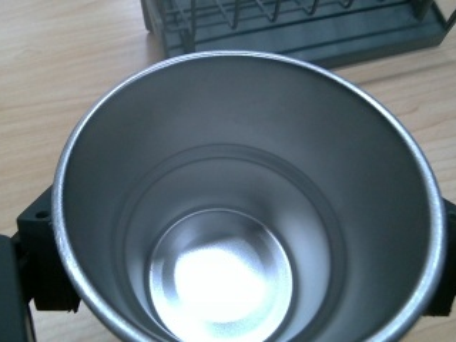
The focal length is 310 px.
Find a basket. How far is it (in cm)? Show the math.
Position in the image: (292, 29)
Edge pixels: (156, 34), (446, 34)
Apparent size = 446 - 156 = 290 px
Real size: about 23.1 cm
Distance = focal length * real size / apparent size = 310 * 23.1 / 290 = 24.7 cm
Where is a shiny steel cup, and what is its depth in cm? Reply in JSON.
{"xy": [250, 214], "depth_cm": 12.3}
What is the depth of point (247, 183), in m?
0.107
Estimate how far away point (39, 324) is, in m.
0.151
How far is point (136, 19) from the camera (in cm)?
28.7
